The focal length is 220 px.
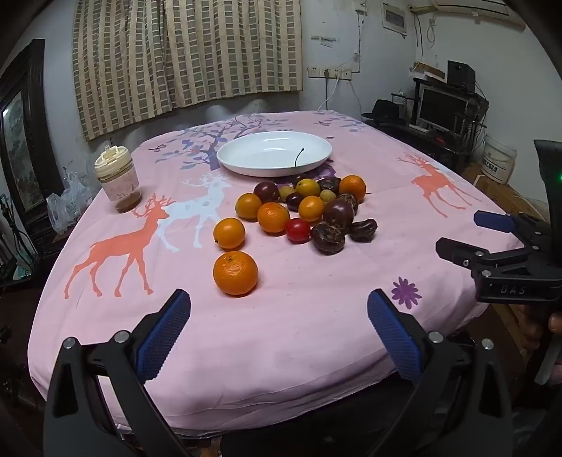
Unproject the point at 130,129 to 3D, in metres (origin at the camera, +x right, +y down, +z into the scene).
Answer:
(-0.931, -0.644, 1.020)

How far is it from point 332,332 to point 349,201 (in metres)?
0.19

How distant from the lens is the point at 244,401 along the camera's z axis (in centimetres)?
13.5

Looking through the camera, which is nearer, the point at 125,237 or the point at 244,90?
the point at 125,237

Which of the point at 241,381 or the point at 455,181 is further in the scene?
the point at 455,181

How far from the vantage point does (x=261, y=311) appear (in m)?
0.19

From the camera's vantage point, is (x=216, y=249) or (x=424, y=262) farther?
(x=216, y=249)

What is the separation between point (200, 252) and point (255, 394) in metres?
0.18

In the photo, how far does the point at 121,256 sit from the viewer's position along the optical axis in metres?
0.26

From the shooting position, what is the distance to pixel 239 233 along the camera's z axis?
10.05 inches

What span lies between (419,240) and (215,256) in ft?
0.88

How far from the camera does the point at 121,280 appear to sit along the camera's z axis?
22.7 centimetres

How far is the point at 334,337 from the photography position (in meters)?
0.16

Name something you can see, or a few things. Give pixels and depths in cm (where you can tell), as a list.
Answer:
- white bucket [496,160]
- red tomato [298,230]: 25.8 cm
- white plate [274,153]: 50.3 cm
- lidded jar [117,179]: 31.2 cm
- monitor [443,109]: 102.5 cm

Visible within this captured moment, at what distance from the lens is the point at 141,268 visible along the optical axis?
0.24m

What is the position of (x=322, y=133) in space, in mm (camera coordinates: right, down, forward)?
(143, -317, 636)

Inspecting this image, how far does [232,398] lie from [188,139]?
74.9 centimetres

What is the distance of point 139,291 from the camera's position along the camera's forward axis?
0.708 feet
